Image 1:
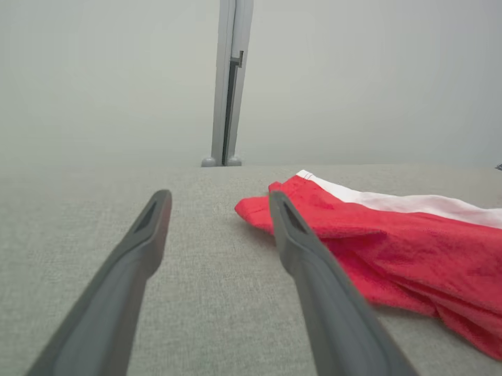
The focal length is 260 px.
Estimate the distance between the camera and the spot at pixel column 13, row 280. It's 18 cm away.
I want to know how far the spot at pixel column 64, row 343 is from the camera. Its depth is about 5 cm.
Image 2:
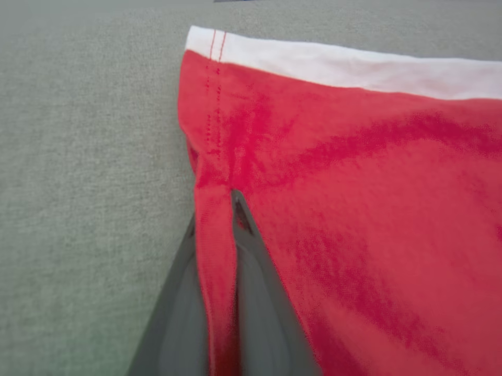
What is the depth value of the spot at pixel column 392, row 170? 12 cm from the camera.
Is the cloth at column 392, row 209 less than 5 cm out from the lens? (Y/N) N.
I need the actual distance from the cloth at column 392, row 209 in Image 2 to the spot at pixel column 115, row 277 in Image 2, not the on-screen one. Roughly 11 cm.
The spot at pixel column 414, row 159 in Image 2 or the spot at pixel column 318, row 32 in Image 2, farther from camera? Looks like the spot at pixel column 318, row 32 in Image 2.
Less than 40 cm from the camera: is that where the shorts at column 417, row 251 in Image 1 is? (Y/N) Y.
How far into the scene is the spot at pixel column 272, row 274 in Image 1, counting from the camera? It's roughly 22 cm from the lens.
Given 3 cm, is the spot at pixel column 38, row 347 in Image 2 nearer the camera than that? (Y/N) N.
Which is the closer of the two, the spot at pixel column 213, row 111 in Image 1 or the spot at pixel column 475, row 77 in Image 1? The spot at pixel column 213, row 111 in Image 1 is closer.
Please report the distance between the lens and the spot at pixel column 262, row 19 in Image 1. The depth is 53 cm.
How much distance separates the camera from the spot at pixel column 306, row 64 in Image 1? 60 cm or so.
